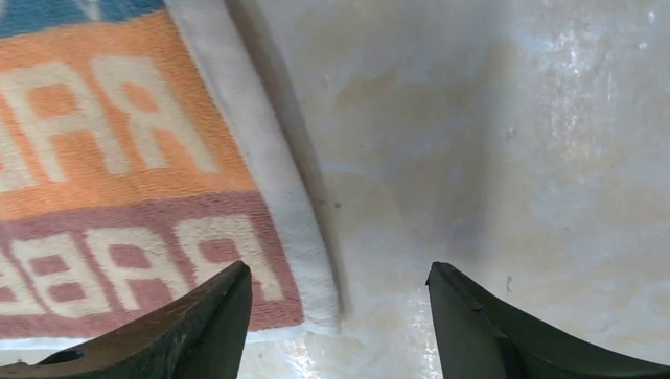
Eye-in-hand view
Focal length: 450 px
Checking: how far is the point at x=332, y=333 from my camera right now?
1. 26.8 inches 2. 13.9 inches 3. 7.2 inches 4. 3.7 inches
3
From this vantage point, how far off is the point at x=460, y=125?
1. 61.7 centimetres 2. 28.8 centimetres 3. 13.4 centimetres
3
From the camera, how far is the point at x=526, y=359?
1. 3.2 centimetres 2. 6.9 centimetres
2
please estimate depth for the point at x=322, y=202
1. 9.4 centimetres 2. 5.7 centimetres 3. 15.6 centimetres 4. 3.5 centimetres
3
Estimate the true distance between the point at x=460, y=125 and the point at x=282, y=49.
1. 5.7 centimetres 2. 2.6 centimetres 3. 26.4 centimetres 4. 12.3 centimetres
1
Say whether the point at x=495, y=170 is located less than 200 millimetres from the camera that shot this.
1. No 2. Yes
2
